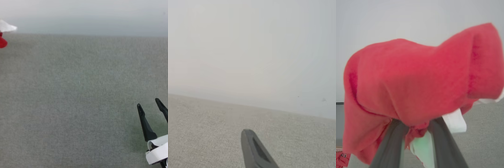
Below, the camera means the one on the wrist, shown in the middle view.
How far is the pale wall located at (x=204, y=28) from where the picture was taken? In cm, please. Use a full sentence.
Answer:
Along the camera's viewing axis, the pale wall located at (x=204, y=28) is 53.8cm out.
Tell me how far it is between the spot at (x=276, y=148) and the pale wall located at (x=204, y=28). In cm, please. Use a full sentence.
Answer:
In the real scene, the spot at (x=276, y=148) and the pale wall located at (x=204, y=28) are separated by 38.5cm, point to point.
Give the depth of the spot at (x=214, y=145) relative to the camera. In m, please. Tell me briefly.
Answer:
Measured from the camera, the spot at (x=214, y=145) is 0.268m away.
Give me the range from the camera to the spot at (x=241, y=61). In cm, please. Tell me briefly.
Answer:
The spot at (x=241, y=61) appears at a camera distance of 56.8cm.
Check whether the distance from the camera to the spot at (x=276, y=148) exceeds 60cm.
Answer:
nope
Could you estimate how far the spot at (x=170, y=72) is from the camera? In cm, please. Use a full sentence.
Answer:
Looking through the camera, the spot at (x=170, y=72) is about 60.1cm away.
